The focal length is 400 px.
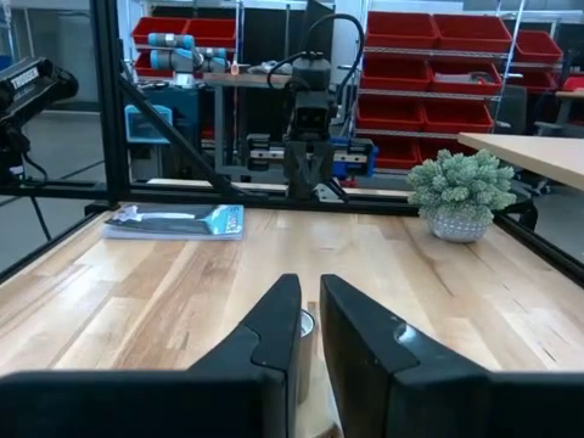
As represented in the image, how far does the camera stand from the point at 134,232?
1.959ft

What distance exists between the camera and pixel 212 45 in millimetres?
2361

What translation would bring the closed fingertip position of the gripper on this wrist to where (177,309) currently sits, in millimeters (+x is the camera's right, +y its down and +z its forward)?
(-129, 79, 310)

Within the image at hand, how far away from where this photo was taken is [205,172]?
746 mm

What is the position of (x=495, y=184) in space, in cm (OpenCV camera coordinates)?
(30.0, -5.1, 59.7)

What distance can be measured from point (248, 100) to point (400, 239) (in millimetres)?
2024

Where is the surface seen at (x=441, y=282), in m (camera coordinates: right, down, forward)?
(0.191, 0.082, 0.516)

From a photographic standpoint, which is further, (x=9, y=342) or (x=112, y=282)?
(x=112, y=282)

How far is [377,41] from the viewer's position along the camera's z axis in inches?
85.31

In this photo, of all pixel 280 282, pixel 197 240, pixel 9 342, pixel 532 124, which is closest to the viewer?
pixel 280 282

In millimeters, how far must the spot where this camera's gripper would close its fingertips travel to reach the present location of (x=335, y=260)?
455

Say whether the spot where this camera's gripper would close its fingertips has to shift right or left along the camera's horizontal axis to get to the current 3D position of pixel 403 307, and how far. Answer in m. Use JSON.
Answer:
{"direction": "right", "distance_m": 0.122}

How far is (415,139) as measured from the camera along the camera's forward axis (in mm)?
2319

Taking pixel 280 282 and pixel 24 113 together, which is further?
pixel 24 113

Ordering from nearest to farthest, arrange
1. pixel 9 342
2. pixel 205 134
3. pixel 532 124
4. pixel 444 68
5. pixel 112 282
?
pixel 9 342 → pixel 112 282 → pixel 444 68 → pixel 205 134 → pixel 532 124

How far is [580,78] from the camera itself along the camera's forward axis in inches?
116.97

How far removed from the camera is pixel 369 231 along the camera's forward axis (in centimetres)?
67.5

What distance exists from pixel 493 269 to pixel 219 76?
1.97m

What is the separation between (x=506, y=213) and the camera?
756 millimetres

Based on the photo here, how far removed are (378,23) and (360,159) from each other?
73.63 inches

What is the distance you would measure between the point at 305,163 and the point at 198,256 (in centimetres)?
19.7

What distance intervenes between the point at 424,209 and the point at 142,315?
0.46m

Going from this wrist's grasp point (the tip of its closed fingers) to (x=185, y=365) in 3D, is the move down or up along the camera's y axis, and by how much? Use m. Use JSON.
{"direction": "down", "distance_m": 0.109}

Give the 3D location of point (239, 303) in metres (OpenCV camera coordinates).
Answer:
(-0.060, 0.095, 0.438)

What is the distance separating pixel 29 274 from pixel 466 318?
0.52 m

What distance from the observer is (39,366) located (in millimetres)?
322

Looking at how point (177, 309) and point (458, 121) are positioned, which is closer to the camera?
point (177, 309)
